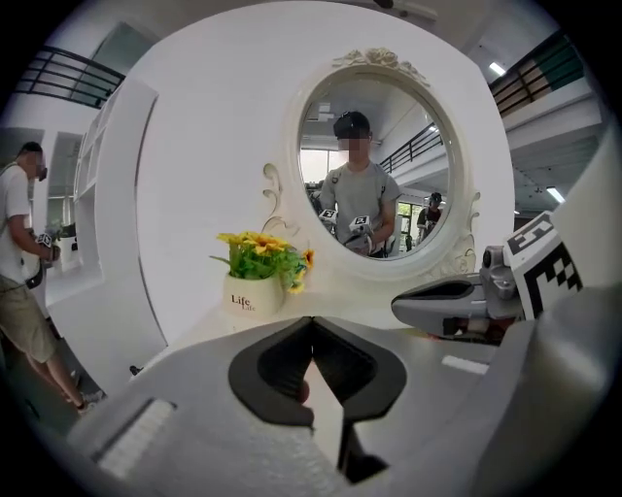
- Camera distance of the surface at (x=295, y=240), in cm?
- From the viewpoint of this photo, the surface at (x=295, y=240) is 34.7 cm away.
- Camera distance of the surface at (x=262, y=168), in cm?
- From the viewpoint of this photo, the surface at (x=262, y=168) is 32.3 cm away.
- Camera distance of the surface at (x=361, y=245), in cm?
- From the viewpoint of this photo, the surface at (x=361, y=245) is 36.6 cm away.
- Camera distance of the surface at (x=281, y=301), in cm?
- From the viewpoint of this photo, the surface at (x=281, y=301) is 30.7 cm away.
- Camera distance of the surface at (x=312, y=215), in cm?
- From the viewpoint of this photo, the surface at (x=312, y=215) is 32.4 cm away.
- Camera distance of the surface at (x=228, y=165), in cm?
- From the viewpoint of this photo, the surface at (x=228, y=165) is 36.6 cm away.
